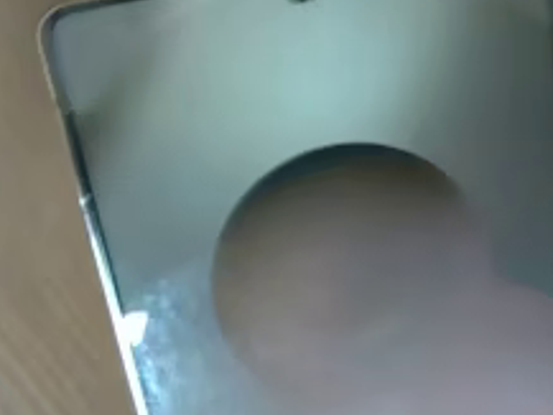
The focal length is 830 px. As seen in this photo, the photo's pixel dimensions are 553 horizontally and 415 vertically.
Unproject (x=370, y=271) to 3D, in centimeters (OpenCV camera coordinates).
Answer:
(1.5, 1.0, 13.1)

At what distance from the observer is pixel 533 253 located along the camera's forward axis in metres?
0.132

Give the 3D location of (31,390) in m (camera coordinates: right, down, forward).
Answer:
(-0.072, 0.054, 0.240)

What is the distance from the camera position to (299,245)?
129 millimetres

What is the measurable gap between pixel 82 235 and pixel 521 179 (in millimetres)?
124

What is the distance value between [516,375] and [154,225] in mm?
65

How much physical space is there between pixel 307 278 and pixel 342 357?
15 millimetres

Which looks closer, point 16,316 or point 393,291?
point 393,291

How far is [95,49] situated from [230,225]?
32mm

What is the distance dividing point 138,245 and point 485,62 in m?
0.058

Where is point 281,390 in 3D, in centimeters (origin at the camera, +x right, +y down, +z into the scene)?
(0.1, 3.0, 13.4)

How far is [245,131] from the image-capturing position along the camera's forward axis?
0.122 metres

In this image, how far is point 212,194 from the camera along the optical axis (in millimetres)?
124

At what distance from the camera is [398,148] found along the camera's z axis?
126 mm

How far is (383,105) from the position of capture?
123mm

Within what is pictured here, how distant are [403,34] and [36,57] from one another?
0.309 feet

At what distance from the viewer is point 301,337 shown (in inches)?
5.21

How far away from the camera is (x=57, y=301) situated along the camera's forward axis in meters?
0.225

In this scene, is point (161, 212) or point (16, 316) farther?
point (16, 316)

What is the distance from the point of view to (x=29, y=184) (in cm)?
19.9
